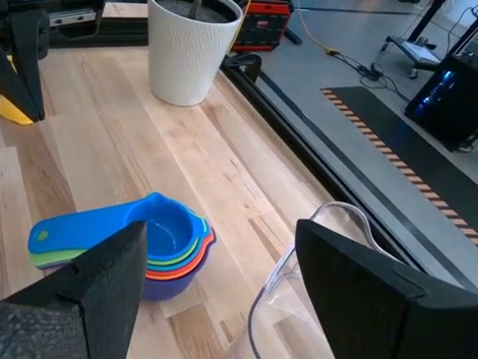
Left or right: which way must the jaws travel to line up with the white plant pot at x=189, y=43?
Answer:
Left.
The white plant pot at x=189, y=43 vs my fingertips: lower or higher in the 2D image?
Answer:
Higher.
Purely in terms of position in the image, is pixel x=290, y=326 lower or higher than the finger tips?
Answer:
Lower.
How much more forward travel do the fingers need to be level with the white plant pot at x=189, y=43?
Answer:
36.3 cm.
